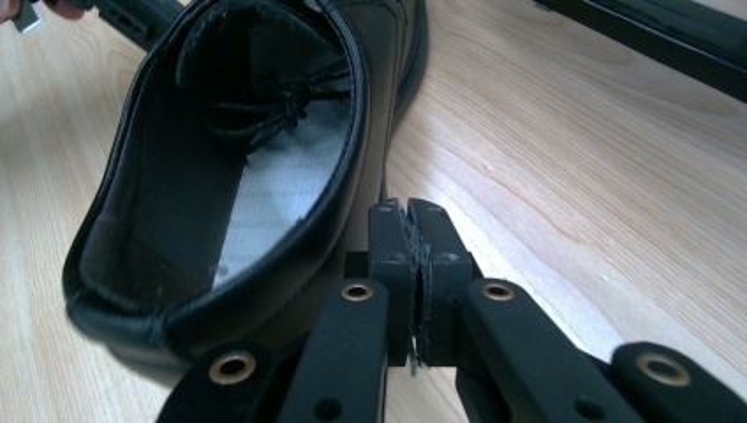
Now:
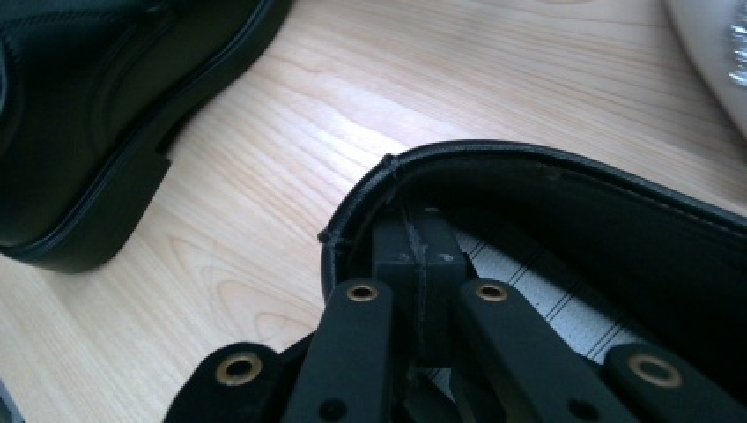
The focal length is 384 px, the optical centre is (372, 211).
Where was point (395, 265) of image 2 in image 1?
on the gripper
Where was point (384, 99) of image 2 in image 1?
[690, 335]
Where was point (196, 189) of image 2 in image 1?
hidden
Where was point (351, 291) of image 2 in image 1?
on the gripper
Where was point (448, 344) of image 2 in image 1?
on the gripper
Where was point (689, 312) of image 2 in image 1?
out of view
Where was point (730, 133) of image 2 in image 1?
out of view
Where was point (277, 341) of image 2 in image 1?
out of view
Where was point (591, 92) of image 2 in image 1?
out of view
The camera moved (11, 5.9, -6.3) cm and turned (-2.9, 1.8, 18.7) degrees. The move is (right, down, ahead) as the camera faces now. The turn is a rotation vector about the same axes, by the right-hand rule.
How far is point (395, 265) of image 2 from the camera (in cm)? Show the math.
In image 1: it moves with the camera, so can't triangulate
Estimated depth ≈ 8.1 cm
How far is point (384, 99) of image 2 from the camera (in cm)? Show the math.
In image 1: (690, 335)
Lens distortion: small
Without the rotation = (690, 335) rotated by (2.9, -1.8, -18.7) degrees = (687, 209)
Shift in x = 687 − 384 = 303 px
Pixels from centre = 687 − 372 = 315 px
Depth = (focal length × move right − pixels from centre × move ahead) ÷ shift = (384 × 11 − 315 × (-6.3)) ÷ 303 = (4224 − (-1984.5)) ÷ 303 = 6208.5 ÷ 303 = 20.5 cm
